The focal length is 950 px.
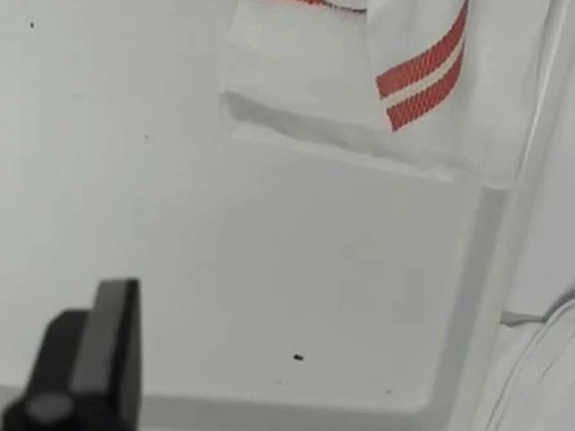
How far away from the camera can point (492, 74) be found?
0.402 meters

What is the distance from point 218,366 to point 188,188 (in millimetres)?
108

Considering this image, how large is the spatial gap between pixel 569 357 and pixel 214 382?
0.614 feet

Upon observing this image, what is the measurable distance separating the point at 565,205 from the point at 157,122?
0.665 feet

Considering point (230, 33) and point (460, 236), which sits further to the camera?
point (460, 236)

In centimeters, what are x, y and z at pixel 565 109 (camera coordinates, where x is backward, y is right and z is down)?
(-45.3, 12.8, -4.9)

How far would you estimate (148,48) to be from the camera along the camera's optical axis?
43.4 cm

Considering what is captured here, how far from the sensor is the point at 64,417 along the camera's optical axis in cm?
10.9

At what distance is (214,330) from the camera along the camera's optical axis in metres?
0.506

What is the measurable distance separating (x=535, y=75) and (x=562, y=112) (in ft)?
0.174

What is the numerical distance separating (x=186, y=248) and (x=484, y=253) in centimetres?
14.7

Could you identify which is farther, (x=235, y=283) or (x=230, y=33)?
(x=235, y=283)

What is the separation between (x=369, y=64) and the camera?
0.447 metres

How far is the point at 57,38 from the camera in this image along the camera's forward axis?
42.6 cm

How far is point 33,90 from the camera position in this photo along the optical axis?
436 mm

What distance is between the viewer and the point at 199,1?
0.427 meters

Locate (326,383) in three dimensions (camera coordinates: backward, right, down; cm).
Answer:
(-52.7, 2.1, 9.3)

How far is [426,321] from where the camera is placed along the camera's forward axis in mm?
513

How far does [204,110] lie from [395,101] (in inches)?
3.92

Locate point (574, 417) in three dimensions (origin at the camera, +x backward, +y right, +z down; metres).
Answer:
(-0.525, 0.153, 0.108)
